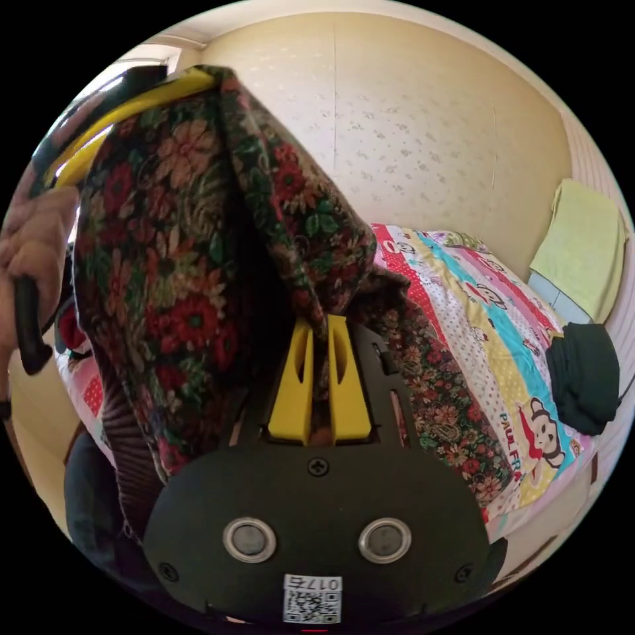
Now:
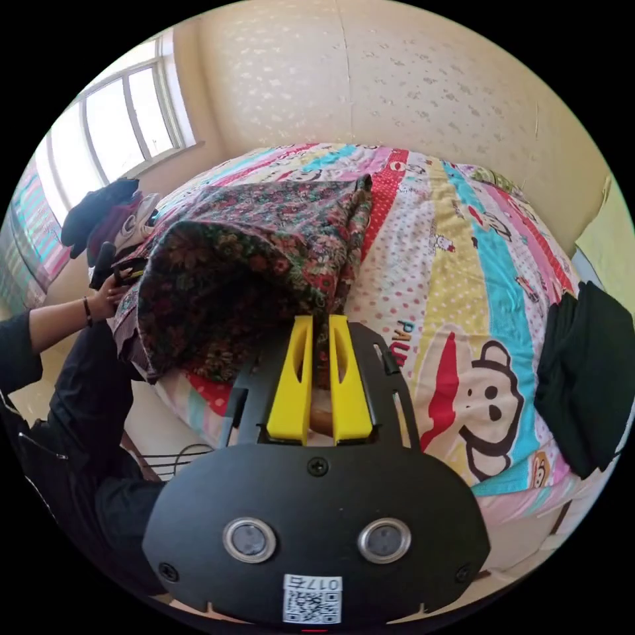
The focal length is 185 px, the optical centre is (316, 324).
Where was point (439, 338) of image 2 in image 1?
[516, 414]
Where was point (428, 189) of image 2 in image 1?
[434, 273]
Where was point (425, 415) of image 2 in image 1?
[529, 459]
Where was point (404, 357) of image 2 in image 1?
[511, 436]
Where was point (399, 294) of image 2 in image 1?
[490, 395]
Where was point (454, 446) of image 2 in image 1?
[542, 465]
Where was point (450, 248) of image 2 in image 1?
[485, 337]
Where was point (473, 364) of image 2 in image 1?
[532, 418]
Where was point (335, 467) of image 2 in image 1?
on the gripper
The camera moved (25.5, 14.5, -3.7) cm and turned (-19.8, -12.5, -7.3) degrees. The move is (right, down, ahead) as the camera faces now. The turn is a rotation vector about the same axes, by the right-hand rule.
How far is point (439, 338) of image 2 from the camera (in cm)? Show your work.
In image 1: (516, 414)
Lens distortion: too large to triangulate
Depth ≈ 21.0 cm
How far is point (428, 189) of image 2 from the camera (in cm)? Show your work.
In image 1: (434, 273)
Lens distortion: too large to triangulate
Depth ≈ 47.3 cm
